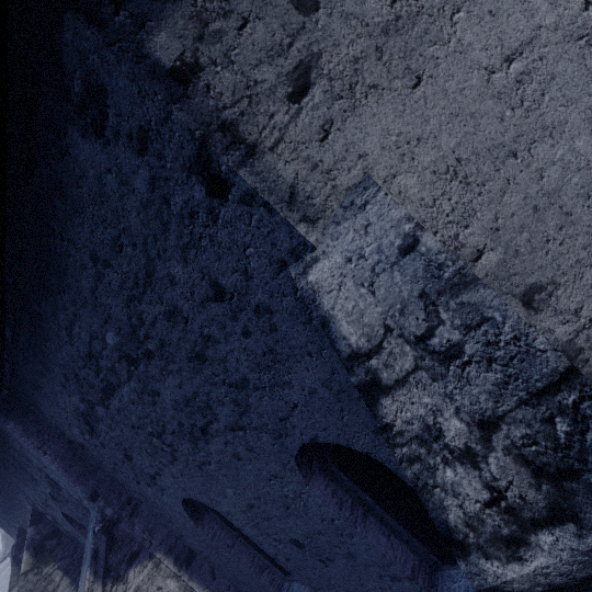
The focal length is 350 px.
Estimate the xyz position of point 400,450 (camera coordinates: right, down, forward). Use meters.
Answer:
(0.41, 0.60, 1.34)

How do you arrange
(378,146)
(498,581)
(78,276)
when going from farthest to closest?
(78,276)
(378,146)
(498,581)

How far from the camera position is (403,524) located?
10.6 ft

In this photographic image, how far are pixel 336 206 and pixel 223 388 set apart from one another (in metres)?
1.88

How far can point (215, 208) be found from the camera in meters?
2.12

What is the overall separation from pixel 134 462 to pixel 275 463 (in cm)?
269

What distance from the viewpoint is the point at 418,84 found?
1939mm

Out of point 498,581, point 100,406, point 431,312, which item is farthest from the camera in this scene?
point 100,406

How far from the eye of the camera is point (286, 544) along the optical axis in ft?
13.3

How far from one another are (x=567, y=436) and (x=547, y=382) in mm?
161

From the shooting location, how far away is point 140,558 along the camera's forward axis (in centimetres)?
540

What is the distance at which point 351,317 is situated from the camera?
1665 millimetres

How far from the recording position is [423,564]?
3392 millimetres

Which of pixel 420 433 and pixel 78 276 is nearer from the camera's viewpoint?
pixel 420 433

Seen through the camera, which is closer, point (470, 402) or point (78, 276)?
point (470, 402)

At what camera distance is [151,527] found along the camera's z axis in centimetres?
565

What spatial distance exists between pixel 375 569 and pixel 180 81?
4.44 meters

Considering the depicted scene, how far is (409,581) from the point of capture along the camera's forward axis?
329 cm

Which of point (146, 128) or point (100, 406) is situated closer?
point (146, 128)

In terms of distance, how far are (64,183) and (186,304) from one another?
48.1 inches

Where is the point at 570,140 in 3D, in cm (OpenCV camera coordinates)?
(153, -86, 196)

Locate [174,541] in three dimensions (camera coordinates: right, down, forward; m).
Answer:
(-2.00, 4.06, 5.71)

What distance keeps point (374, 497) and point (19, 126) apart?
410cm
